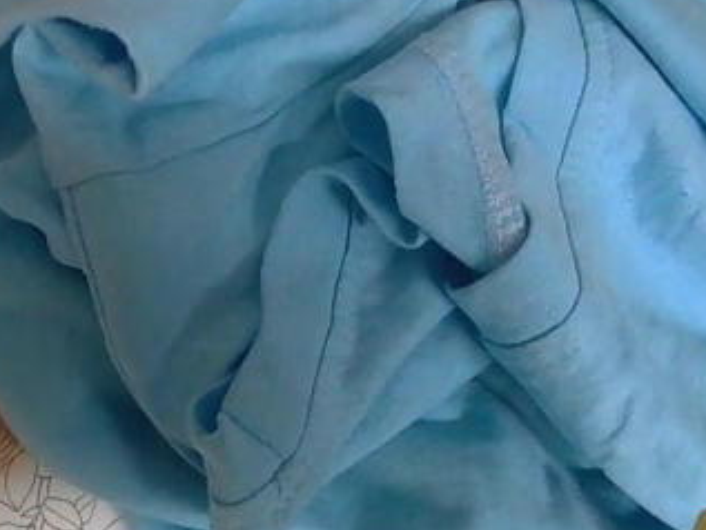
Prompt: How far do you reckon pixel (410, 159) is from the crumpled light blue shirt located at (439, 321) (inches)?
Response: 1.4 inches.

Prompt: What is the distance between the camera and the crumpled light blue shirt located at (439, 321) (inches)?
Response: 6.8 inches.

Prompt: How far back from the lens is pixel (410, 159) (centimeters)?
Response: 15.4 centimeters.

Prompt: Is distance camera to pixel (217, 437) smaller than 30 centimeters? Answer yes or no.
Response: Yes.

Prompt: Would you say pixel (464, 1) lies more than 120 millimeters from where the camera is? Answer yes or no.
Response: Yes.

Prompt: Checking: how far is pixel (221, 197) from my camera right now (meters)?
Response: 0.159 meters.

